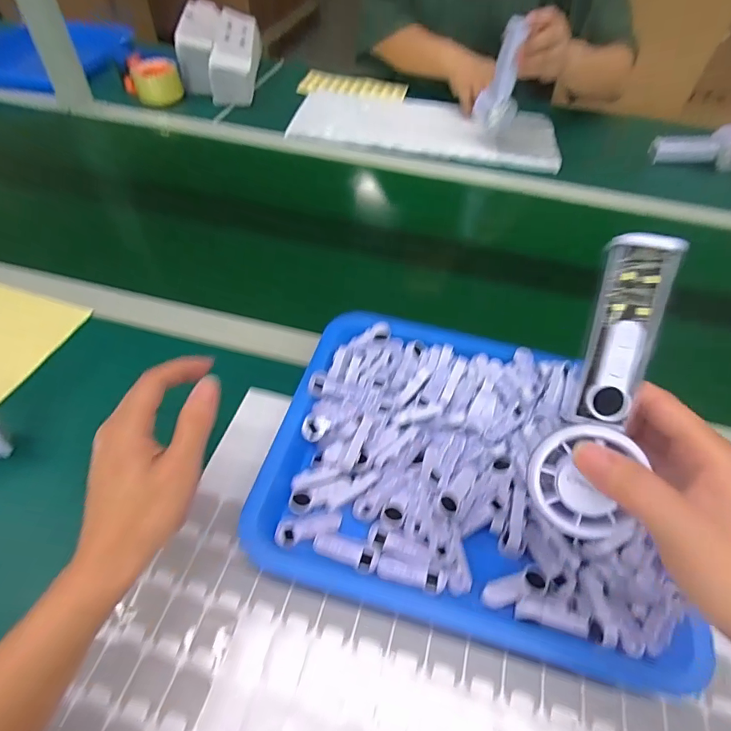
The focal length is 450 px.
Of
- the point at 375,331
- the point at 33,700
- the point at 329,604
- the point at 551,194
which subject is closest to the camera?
the point at 33,700

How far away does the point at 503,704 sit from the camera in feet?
0.974

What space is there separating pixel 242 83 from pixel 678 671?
1.032 meters

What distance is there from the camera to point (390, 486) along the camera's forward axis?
0.371m

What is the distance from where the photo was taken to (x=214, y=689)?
29.4cm

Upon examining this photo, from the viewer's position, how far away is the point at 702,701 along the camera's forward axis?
0.988 feet

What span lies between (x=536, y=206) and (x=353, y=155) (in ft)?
1.188

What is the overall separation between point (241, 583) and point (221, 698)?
69mm

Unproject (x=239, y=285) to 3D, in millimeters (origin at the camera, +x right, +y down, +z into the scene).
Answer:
(-265, -167, 947)

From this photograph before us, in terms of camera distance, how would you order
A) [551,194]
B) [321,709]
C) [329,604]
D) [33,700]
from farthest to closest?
[551,194] > [329,604] > [321,709] > [33,700]

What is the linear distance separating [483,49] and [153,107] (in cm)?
65.7

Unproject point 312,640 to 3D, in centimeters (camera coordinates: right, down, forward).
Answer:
(-3.7, 19.2, 31.6)

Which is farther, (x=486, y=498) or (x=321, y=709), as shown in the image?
(x=486, y=498)

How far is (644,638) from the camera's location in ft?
1.031

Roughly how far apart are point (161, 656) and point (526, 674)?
0.248 meters

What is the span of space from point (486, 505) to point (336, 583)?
13.2 centimetres

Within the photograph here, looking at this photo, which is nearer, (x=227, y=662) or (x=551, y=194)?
(x=227, y=662)

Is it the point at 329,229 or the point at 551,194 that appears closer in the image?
the point at 551,194

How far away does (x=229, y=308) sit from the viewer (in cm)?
94.8

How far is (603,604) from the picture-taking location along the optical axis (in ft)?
1.060

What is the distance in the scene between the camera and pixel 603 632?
0.307 m

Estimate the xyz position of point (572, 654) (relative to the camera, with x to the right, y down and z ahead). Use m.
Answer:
(0.144, 0.201, 0.314)

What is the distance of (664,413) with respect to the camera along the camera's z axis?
0.789 ft
